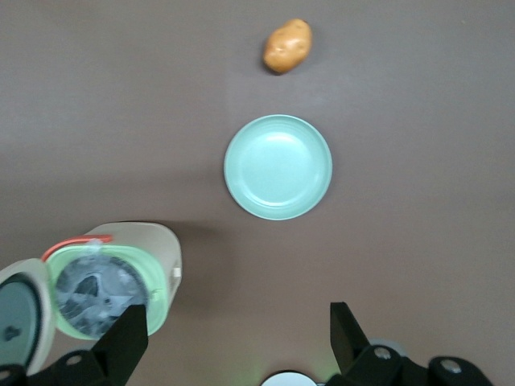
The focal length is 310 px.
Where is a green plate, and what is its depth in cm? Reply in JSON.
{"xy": [278, 165], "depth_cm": 59.8}
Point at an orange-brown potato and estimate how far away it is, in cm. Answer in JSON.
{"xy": [288, 44], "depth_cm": 51.7}
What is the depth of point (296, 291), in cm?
66.5
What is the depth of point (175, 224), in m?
0.628
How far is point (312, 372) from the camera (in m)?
0.710
